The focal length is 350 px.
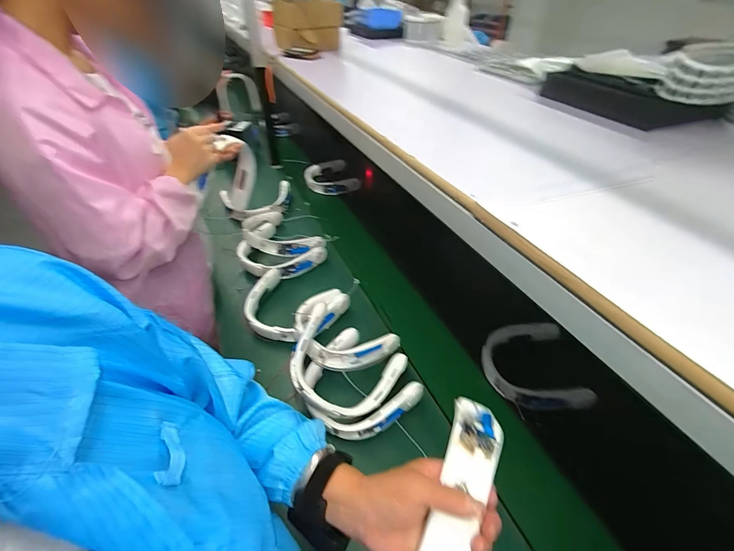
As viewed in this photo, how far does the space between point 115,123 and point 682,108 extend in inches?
41.64

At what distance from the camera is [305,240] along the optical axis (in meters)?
1.091

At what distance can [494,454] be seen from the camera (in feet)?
1.158

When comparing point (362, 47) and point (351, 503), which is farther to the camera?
point (362, 47)

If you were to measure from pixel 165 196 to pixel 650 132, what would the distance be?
95.8cm

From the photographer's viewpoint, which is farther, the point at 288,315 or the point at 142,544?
the point at 288,315

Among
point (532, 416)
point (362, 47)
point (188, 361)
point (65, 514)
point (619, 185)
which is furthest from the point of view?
point (362, 47)

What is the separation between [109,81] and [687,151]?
1090 millimetres

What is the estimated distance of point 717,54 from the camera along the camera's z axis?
649 millimetres

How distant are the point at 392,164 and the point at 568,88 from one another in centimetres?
53.0

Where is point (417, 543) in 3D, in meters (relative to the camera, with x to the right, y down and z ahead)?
(0.045, 0.239, 0.314)

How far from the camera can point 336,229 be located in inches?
49.34

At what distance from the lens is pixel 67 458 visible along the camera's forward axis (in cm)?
18.1

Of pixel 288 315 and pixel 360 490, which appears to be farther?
pixel 288 315

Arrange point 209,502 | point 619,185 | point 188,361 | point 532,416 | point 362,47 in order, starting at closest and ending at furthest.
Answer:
point 209,502 → point 188,361 → point 619,185 → point 532,416 → point 362,47

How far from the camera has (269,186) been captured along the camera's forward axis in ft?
4.974

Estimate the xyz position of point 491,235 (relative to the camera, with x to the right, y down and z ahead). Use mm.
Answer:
(158, -50, 446)

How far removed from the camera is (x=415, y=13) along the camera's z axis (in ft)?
4.952

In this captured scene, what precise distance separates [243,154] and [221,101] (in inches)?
54.40

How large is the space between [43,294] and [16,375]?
0.193 feet

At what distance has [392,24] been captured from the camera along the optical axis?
1557mm

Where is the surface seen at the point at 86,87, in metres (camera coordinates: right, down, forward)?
(-0.468, -0.313, 0.589)

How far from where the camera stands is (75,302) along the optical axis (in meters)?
0.229
